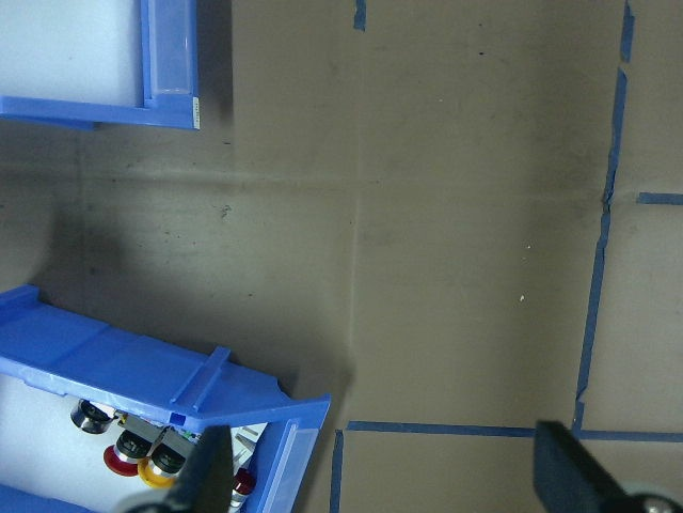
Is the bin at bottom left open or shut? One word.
Open
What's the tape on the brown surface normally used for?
It's normally used for marking off areas or sticking things down.
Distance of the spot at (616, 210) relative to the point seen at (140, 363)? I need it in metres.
~0.438 m.
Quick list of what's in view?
Two blue plastic bins, some round-topped parts in black, red and yellow, strips of blue tape on a brown surface, and dark gripper fingers.
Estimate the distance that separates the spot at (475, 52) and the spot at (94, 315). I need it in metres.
~0.420 m.
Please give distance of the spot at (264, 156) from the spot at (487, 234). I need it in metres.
~0.214 m.
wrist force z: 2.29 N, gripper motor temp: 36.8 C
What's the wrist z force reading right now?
2.29 N
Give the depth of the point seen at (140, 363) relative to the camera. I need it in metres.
~0.409 m.
